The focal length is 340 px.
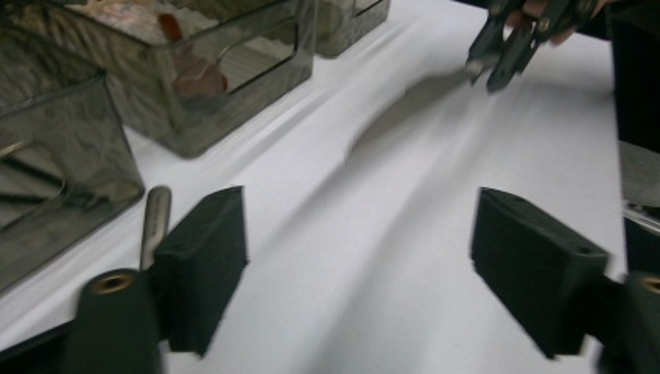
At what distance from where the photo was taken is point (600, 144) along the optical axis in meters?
0.285

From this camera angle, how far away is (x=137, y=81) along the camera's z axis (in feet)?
0.631

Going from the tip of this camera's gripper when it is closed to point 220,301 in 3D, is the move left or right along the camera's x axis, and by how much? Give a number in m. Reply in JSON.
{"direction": "left", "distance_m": 0.035}

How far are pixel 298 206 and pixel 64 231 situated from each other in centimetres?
11.8

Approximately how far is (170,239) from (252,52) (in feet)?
0.963

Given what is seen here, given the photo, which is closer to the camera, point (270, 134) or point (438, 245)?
point (438, 245)

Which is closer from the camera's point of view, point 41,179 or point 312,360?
point 312,360

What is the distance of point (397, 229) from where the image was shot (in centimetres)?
20.2

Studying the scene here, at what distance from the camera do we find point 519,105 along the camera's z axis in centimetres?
31.5

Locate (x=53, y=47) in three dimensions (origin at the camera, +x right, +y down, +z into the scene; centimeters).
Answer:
(-13.1, -6.6, 15.9)

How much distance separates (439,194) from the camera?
0.226m

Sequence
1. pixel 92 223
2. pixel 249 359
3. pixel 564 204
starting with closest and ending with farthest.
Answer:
pixel 249 359
pixel 92 223
pixel 564 204

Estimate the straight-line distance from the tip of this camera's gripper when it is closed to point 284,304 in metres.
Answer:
0.077

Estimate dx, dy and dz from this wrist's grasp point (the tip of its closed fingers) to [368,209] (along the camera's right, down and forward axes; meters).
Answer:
(0.014, 0.006, 0.097)

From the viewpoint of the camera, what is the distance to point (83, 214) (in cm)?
16.7

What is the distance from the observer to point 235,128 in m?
0.248

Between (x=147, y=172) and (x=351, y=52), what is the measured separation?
9.24 inches

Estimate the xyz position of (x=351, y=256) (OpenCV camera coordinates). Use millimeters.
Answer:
(11, 38, 186)

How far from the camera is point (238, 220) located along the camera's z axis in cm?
9.0

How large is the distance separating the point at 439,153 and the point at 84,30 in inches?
9.39

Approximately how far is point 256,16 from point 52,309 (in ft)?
0.618

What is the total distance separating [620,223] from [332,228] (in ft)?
0.643

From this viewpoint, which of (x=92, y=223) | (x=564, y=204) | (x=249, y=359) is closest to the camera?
(x=249, y=359)

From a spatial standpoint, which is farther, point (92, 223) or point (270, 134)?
point (270, 134)

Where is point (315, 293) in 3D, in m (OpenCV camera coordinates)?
(-0.007, 0.053, 0.169)

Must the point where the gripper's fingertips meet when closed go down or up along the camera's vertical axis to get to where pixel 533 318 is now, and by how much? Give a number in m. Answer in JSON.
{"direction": "down", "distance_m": 0.022}

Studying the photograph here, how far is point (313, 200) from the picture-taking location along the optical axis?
0.211 meters
